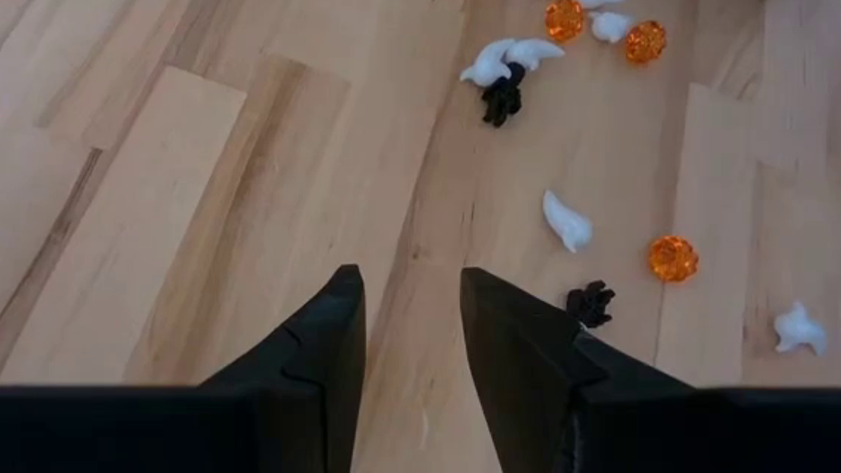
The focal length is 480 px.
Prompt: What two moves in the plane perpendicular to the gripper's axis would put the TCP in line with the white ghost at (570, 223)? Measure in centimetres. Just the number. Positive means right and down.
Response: [8.3, 3.1]

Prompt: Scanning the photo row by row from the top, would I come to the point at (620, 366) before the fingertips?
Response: no

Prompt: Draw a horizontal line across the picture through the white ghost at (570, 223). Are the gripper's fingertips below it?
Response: yes

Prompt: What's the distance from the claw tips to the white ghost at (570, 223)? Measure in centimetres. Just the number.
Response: 15.2

